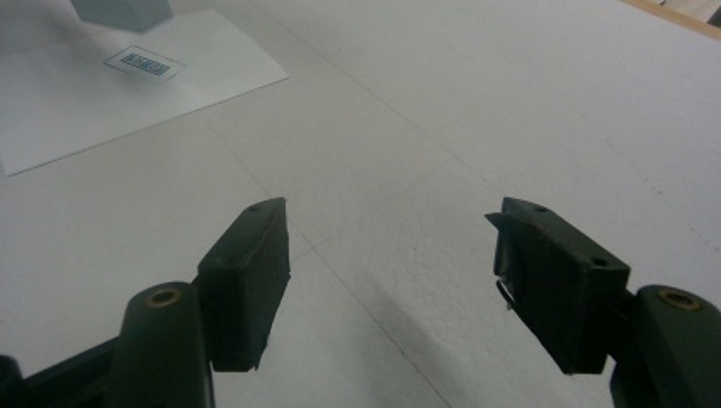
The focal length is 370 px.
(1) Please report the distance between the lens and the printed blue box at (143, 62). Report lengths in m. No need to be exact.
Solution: 0.22
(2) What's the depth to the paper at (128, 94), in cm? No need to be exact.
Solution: 20
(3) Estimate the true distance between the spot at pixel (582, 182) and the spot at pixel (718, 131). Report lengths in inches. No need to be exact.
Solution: 5
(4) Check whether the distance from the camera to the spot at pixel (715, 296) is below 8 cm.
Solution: no
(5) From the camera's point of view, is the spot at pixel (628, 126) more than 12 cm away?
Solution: yes
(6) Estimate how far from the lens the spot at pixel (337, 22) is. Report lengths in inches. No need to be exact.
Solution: 11
